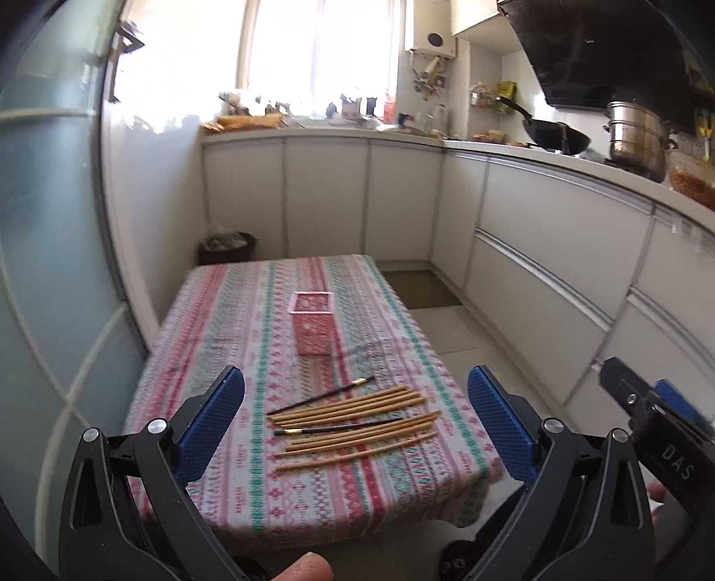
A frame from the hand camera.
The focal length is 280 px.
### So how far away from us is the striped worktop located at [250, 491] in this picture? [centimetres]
26.8 centimetres

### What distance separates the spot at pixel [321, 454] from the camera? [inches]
13.3 inches

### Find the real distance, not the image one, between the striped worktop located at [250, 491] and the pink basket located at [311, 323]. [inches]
11.8 inches

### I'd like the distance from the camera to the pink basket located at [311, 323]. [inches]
19.0 inches

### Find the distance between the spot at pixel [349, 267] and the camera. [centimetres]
86.9 centimetres

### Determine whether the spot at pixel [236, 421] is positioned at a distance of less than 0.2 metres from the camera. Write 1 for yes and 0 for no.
0

